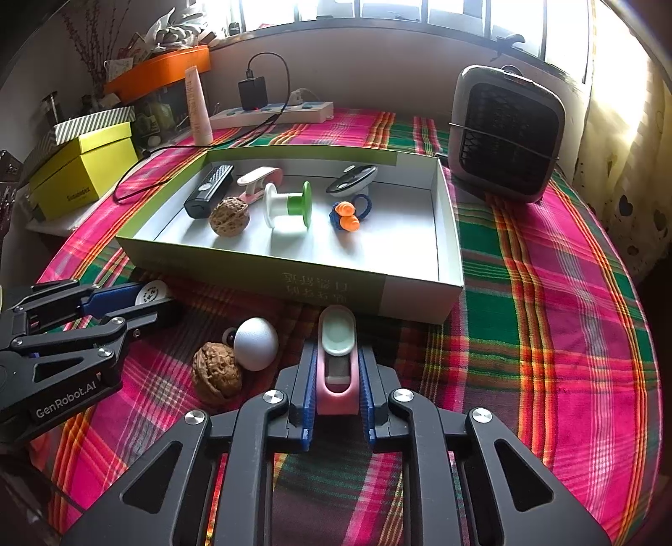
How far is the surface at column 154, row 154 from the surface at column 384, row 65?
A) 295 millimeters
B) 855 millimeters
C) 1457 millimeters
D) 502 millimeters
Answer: D) 502 millimeters
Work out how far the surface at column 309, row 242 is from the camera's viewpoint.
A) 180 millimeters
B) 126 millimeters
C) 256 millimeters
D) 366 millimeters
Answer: A) 180 millimeters
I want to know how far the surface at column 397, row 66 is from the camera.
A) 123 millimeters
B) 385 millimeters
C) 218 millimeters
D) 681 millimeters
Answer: B) 385 millimeters
